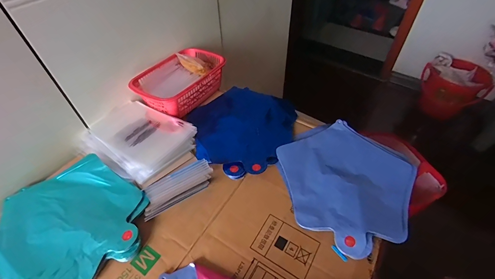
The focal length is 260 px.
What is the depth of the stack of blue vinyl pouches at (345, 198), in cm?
46.2
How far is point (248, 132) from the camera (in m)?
0.556
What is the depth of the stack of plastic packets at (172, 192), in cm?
45.2
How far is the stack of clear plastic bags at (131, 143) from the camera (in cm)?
53.8
